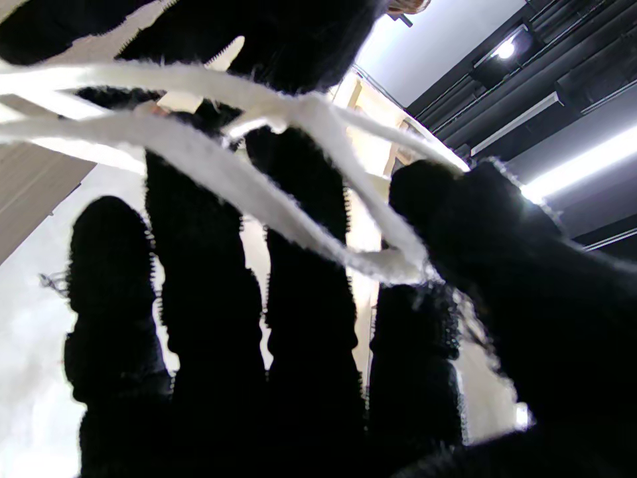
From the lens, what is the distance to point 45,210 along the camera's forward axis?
42.1 cm

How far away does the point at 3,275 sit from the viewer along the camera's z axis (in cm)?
37.4

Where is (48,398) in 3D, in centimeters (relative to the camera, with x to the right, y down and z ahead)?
(-29.5, 17.4, 35.8)

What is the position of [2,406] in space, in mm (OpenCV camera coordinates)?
(-323, 172, 328)

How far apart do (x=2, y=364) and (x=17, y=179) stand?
199 millimetres

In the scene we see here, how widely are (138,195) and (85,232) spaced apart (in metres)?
0.528

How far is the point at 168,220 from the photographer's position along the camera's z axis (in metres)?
0.077

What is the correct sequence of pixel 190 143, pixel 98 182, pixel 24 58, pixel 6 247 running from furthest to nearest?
pixel 98 182
pixel 6 247
pixel 24 58
pixel 190 143

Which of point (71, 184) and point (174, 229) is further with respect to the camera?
point (71, 184)

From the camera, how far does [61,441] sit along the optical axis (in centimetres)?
35.0

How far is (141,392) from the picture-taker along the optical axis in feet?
0.289

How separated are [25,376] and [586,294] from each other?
481 millimetres

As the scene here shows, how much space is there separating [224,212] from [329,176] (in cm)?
2.6

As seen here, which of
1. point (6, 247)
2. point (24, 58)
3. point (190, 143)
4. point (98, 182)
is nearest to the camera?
point (190, 143)

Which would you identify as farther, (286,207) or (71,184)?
(71,184)

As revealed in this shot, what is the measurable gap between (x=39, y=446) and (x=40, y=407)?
3.8 centimetres

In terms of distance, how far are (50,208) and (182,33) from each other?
430 millimetres

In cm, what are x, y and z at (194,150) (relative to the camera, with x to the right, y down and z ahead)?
(-2.7, -1.9, 7.7)

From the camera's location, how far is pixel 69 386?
1.230ft

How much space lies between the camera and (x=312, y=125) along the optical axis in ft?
0.272

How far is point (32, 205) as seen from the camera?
375mm

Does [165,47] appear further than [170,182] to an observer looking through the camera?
Yes

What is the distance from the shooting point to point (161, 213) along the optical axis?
7.7 cm
